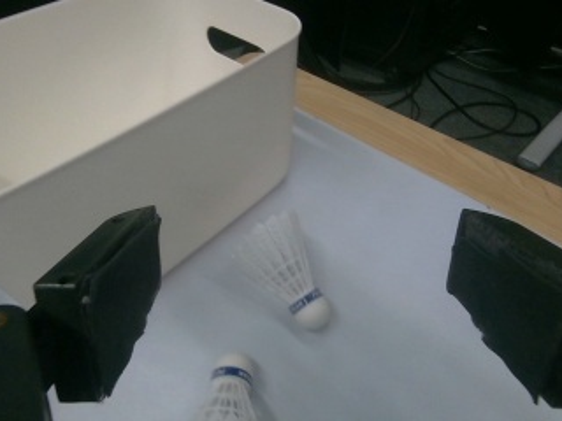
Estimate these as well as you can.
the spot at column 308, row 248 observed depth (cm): 32.0
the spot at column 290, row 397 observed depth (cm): 24.5
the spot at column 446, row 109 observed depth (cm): 151.5
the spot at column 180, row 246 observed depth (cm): 28.3
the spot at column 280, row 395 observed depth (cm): 24.6
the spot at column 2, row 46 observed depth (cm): 27.7
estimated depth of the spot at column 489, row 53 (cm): 177.9
